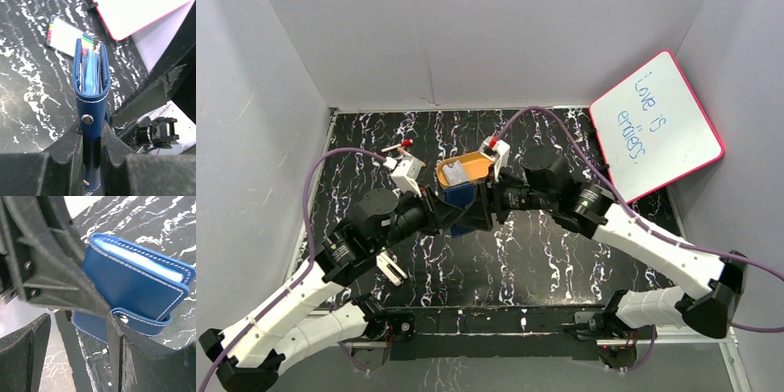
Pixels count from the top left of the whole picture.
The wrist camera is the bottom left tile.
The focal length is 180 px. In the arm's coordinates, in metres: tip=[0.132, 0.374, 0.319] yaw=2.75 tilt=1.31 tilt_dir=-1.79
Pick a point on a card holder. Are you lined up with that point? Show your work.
Card holder: pixel (136, 284)
Going straight down, the gripper lands at: (92, 322)
Gap right in the image ≈ 0.054 m
Gap up in the image ≈ 0.013 m
Image right, in the arm's axes = (cos(yaw), sin(yaw)) = (cos(2.75), sin(2.75)) = (-0.924, 0.382)
Image up, in the arm's axes = (-sin(yaw), cos(yaw)) = (-0.382, -0.924)
Move = gap right · image right + gap up · image up = 0.054 · (-0.924, 0.382) + 0.013 · (-0.382, -0.924) = (-0.055, 0.009) m
Goal = tip + move = (0.132, 0.374) + (-0.055, 0.009) = (0.077, 0.383) m
Length of the move = √((-0.055)² + 0.009²) = 0.056 m
Lined up (within 0.02 m)? 0.056 ≥ 0.02, so no
